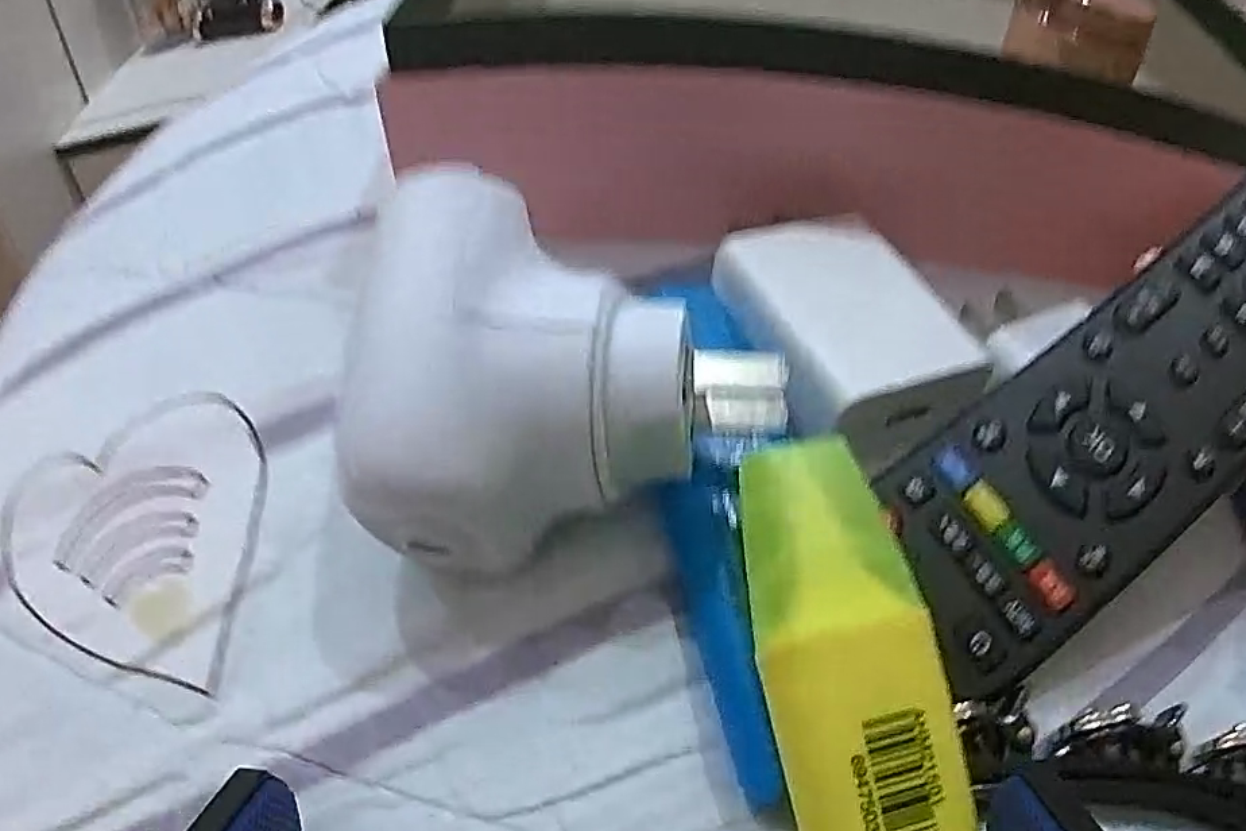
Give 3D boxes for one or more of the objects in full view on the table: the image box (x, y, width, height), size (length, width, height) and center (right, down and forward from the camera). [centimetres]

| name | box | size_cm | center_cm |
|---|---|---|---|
| white plastic device | [336, 166, 356, 409] | [5.1, 4.9, 4.9] | [-1.5, -0.2, 13.3] |

